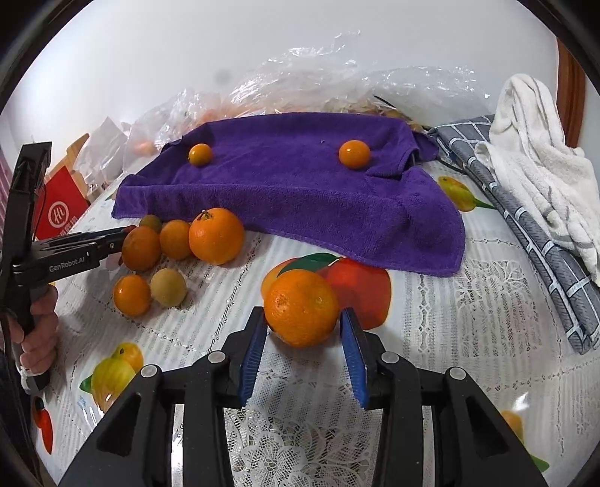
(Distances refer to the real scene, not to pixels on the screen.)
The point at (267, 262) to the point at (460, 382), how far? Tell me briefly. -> Somewhere around 5.4 inches.
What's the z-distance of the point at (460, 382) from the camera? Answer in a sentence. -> I'd estimate 2.2 inches.
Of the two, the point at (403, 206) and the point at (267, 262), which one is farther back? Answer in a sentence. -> The farther one is the point at (267, 262).
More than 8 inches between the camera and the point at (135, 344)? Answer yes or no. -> No.
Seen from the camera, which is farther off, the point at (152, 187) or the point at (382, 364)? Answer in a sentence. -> The point at (152, 187) is the more distant one.
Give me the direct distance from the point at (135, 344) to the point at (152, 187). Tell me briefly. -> ~6.2 inches
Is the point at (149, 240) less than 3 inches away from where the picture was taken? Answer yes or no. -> No.
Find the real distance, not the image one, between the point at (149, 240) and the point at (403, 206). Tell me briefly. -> 7.7 inches or so.
